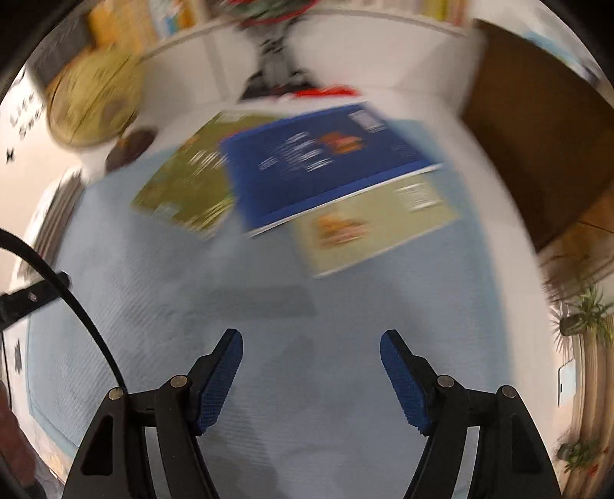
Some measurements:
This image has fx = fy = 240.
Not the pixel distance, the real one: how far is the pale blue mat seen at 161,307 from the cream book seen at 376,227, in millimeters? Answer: Approximately 210 mm.
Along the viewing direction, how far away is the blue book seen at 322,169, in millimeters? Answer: Estimated at 220 mm.
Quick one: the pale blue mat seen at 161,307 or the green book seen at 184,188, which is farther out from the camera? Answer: The green book.
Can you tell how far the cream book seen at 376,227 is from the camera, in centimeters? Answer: 20.1 cm or so.
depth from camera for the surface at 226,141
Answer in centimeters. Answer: Around 26.2 cm.
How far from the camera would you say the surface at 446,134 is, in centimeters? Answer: The camera is 27.3 cm from the surface at 446,134.
